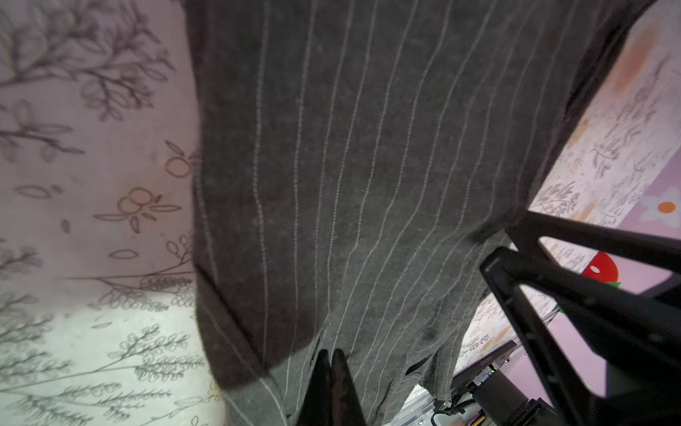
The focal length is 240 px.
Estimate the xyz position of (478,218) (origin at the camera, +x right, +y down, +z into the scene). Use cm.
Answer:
(5.8, 0.3, 10.5)

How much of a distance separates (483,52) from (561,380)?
11.3 centimetres

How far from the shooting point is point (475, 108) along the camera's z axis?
8.0cm

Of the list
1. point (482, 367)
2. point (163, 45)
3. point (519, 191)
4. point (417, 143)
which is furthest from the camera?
point (482, 367)

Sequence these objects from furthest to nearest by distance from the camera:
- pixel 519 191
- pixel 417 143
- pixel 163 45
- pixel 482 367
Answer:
pixel 482 367
pixel 519 191
pixel 417 143
pixel 163 45

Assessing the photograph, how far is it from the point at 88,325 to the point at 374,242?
99 millimetres

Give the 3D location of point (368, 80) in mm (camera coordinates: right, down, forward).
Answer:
(7, -31, 64)

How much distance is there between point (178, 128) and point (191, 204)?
0.021m

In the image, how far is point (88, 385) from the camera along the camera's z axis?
8.2 centimetres

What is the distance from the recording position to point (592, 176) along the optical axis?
24.9cm

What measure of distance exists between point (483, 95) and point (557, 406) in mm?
111

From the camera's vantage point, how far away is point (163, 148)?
0.064 m

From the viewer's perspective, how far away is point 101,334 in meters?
0.077

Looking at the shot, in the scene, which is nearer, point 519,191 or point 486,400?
point 519,191

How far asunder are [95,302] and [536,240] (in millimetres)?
179

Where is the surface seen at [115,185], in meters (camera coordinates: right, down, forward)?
(-0.059, -0.007, 0.062)

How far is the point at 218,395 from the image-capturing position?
120mm

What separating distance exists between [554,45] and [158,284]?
14.7cm

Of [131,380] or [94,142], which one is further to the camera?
[131,380]

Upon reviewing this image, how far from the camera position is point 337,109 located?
0.064 metres

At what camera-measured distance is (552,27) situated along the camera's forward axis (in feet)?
0.257

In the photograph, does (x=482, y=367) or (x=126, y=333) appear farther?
(x=482, y=367)

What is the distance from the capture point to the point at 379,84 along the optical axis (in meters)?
0.065
